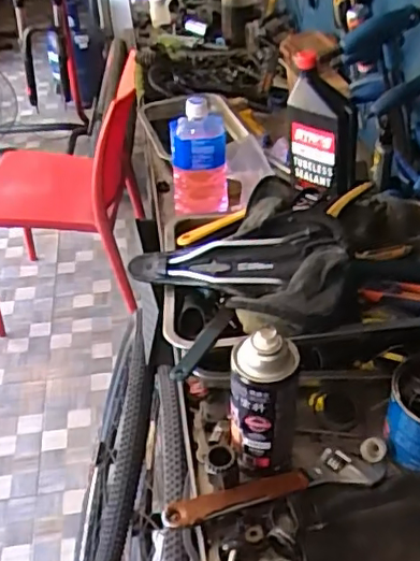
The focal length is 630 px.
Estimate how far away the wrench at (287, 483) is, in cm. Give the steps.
Edge pixels: (163, 512), (384, 463)
True size across the view: about 23.0 cm
Size in the image = sqrt((384 - 163)^2 + (512 - 463)^2) = 226 px
Distance = focal length * true size / size in the image = 630 * 23.0 / 226 = 64.1 cm
